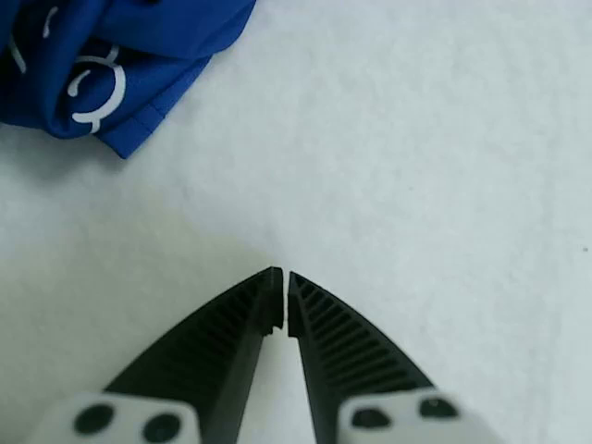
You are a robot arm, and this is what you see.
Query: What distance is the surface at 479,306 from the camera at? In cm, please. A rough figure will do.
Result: 14 centimeters
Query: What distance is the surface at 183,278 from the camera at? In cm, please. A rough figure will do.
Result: 13 centimeters
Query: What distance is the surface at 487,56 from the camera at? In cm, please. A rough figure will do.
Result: 15 centimeters
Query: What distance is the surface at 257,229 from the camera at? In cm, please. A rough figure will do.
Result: 14 centimeters
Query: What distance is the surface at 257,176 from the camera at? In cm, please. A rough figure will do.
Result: 14 centimeters
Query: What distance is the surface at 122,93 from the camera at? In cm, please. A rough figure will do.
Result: 13 centimeters
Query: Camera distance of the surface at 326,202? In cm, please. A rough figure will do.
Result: 14 centimeters
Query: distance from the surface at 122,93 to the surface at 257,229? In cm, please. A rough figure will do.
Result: 6 centimeters
